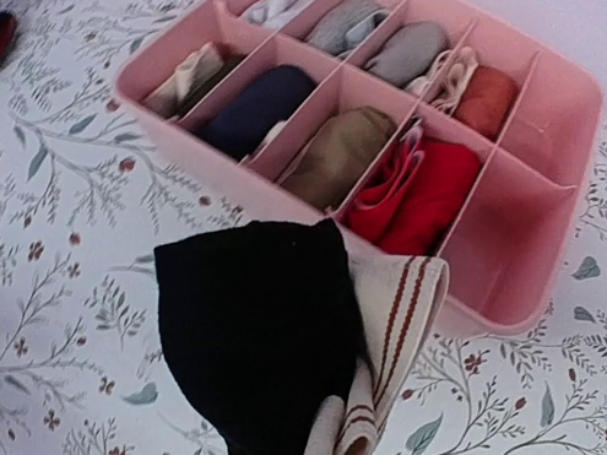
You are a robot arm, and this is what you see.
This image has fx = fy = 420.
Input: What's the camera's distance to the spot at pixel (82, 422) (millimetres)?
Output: ~241 millimetres.
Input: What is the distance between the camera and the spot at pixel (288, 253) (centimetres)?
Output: ~8.9 centimetres.
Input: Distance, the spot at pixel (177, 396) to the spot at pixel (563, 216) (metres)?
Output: ~0.272 metres.
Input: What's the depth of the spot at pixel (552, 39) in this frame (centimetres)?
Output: ~32.2 centimetres.
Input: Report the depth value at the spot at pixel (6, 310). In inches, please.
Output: ~10.7 inches.
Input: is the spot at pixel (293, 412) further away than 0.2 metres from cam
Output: No.
